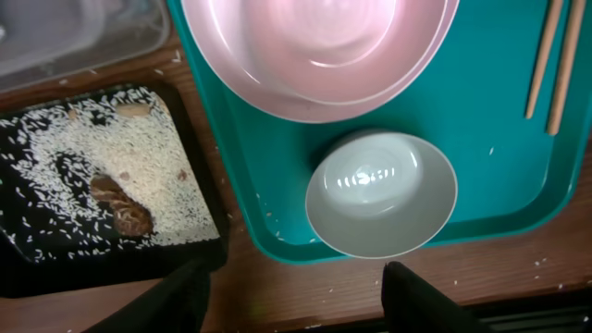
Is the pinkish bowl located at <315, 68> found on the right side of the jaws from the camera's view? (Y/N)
Y

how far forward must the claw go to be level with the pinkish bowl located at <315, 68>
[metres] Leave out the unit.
0.17

